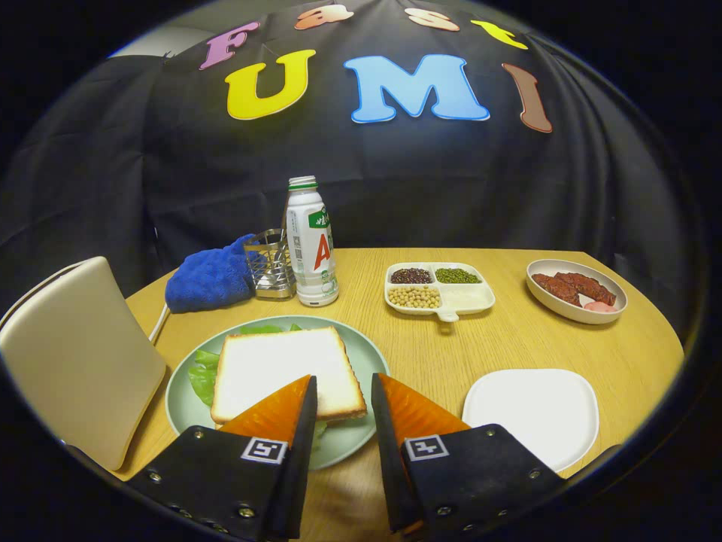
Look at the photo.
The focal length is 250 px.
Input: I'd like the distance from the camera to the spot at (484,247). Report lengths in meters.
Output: Roughly 0.611 metres
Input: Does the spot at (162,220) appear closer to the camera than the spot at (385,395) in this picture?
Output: No
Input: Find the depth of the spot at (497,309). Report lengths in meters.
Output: Roughly 0.313 metres
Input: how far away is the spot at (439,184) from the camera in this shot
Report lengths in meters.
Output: Roughly 0.558 metres
